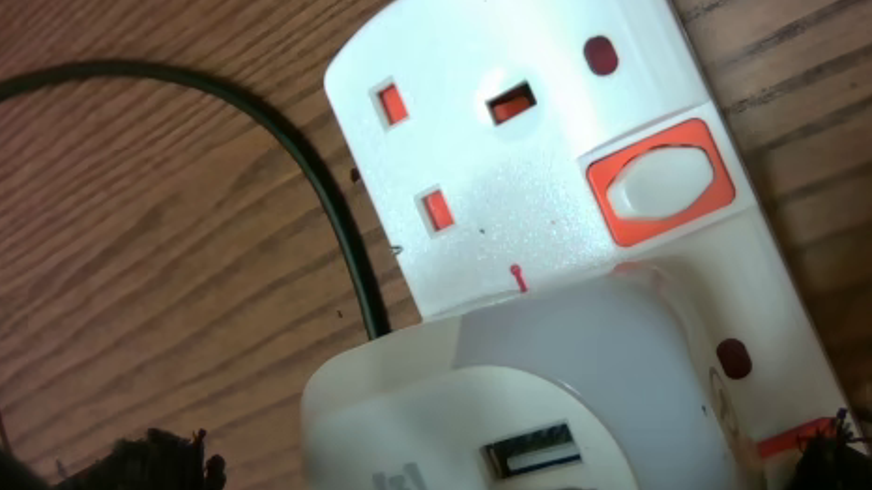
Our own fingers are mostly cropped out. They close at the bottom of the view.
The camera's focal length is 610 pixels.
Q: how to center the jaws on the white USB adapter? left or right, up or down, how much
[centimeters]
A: 0 cm to the right, 2 cm up
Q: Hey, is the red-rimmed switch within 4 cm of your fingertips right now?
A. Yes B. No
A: B
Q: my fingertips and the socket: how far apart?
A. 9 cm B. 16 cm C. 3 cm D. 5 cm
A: D
